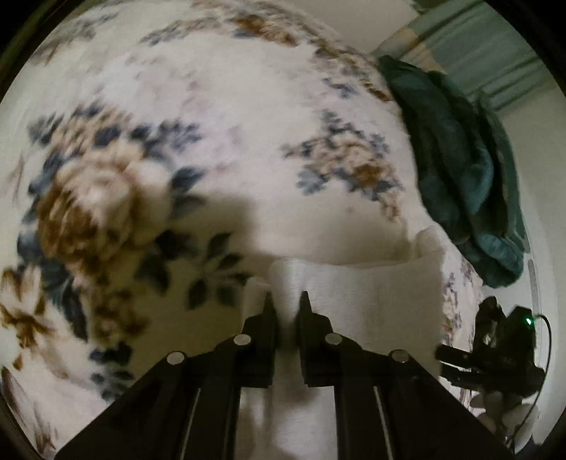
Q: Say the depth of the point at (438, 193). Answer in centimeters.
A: I'd say 37.5 cm.
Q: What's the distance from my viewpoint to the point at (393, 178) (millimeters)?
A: Looks like 324 mm.
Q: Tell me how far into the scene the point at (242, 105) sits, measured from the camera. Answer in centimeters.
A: The point at (242, 105) sits about 19.3 cm away.
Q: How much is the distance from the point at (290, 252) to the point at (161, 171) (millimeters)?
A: I get 122 mm.
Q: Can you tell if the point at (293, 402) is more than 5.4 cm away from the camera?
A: yes
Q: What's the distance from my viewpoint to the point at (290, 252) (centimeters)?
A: Maybe 18.0 cm.
